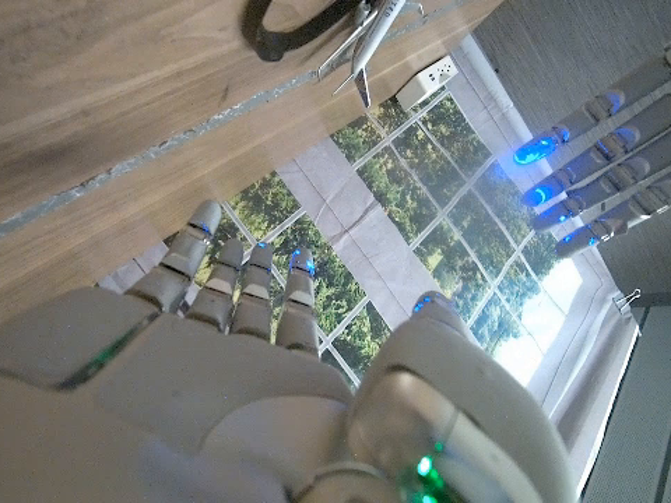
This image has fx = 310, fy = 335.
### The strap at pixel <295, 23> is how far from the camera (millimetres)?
Roughly 214 millimetres.

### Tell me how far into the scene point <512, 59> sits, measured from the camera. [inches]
That's 64.4 inches.

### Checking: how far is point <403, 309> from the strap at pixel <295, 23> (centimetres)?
The distance is about 50.2 centimetres.

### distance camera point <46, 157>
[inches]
5.9 inches, roughly.

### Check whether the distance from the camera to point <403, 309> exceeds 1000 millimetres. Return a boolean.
false

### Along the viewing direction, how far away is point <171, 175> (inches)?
About 10.8 inches.

